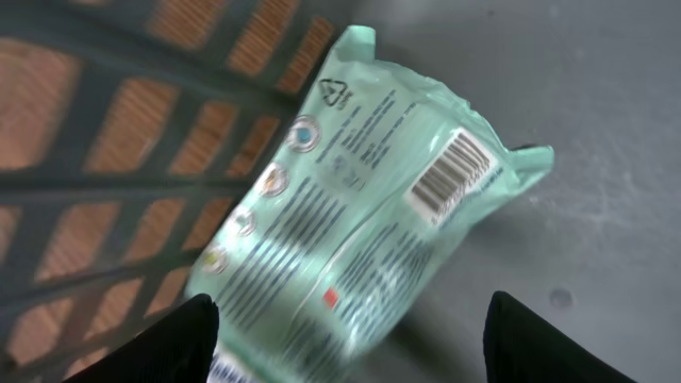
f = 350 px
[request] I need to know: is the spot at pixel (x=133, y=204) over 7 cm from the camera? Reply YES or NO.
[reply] YES
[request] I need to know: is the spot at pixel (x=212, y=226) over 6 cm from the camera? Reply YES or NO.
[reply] YES
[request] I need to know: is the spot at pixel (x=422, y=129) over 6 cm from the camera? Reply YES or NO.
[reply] YES
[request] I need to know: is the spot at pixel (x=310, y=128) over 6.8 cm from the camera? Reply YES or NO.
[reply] YES
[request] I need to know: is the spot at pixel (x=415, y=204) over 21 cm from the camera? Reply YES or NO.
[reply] NO
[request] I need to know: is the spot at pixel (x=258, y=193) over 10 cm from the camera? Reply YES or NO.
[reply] YES
